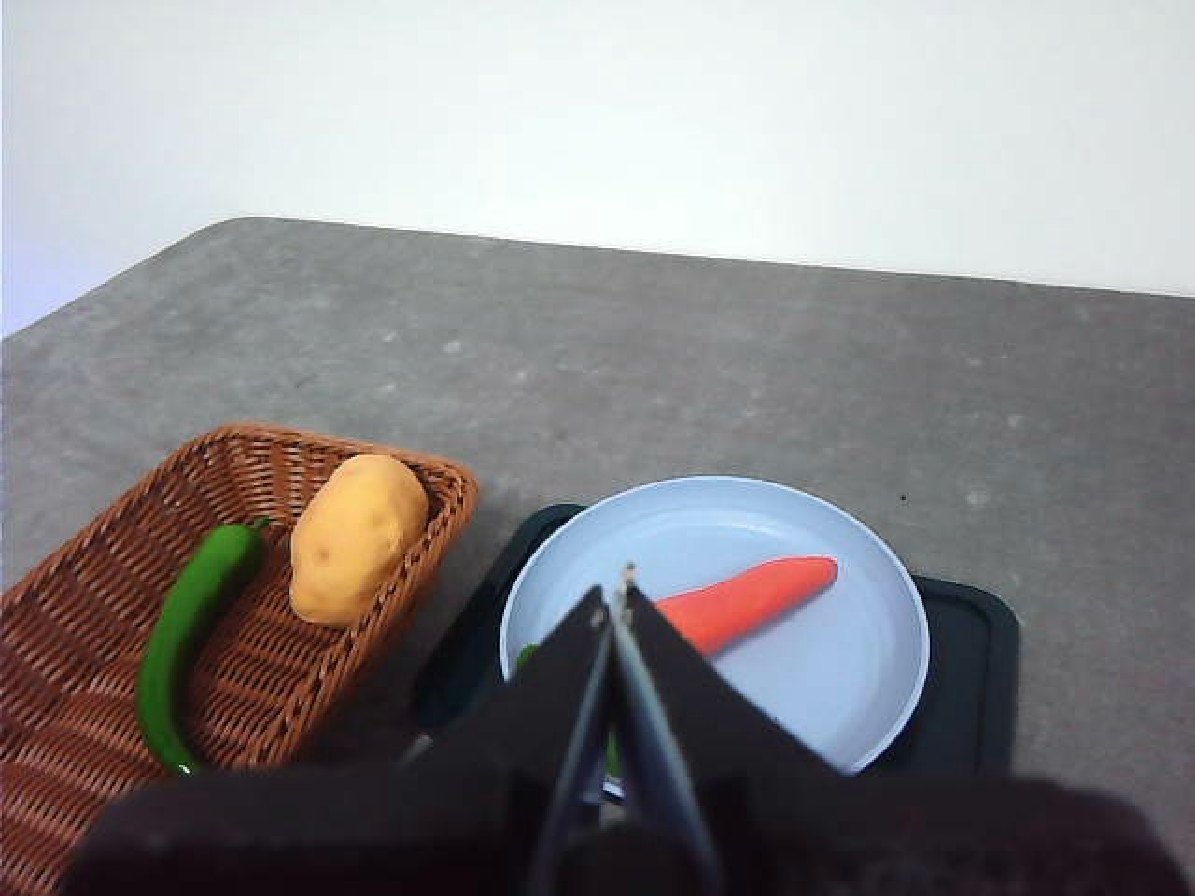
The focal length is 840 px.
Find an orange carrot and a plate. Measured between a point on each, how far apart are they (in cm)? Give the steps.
Orange carrot: pixel (716, 615), depth ≈ 39.8 cm
Plate: pixel (835, 671), depth ≈ 39.8 cm
Gap across the image ≈ 6.2 cm
Depth gap = 39.8 − 39.8 = 0.0 cm
Distance = √(gap across the image² + depth gap²) = √(6.2² + 0.0²) = 6.2 cm
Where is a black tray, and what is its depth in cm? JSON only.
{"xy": [956, 732], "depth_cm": 37.1}
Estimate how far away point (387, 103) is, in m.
0.827
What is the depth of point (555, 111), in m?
0.764
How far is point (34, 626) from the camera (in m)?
0.416
